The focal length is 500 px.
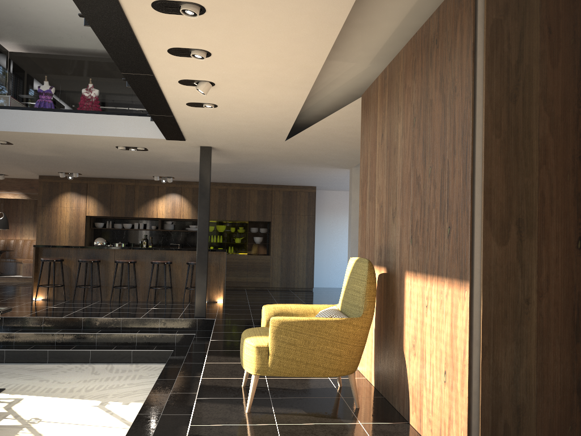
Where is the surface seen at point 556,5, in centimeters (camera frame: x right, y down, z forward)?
(143, -118, 270)

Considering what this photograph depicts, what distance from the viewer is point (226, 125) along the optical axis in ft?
21.4

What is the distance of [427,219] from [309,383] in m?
1.92

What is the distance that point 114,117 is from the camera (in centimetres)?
740

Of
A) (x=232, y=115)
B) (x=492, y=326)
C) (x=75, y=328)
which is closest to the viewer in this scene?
(x=492, y=326)

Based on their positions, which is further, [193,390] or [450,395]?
[193,390]

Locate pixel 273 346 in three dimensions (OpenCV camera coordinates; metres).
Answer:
(-0.12, 0.86, 3.54)

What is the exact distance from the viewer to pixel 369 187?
15.1 feet

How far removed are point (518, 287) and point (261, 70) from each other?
111 inches

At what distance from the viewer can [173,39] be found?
12.3 feet

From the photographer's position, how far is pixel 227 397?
12.7ft

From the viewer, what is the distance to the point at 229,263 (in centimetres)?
1278

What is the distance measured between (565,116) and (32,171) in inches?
462

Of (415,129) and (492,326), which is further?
(415,129)

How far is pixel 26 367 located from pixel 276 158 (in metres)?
5.01

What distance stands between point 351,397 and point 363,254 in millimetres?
1350

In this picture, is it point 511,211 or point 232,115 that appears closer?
point 511,211

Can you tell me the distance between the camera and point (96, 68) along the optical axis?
2970cm

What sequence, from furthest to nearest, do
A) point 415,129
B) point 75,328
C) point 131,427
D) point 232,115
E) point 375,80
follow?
point 75,328
point 232,115
point 375,80
point 131,427
point 415,129

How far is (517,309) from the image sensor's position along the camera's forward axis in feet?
8.59

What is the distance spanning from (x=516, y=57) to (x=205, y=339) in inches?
220

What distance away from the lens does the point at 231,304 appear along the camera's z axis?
9.59 m

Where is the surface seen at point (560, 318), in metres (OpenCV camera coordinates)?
(1.42, 0.49, 2.64)
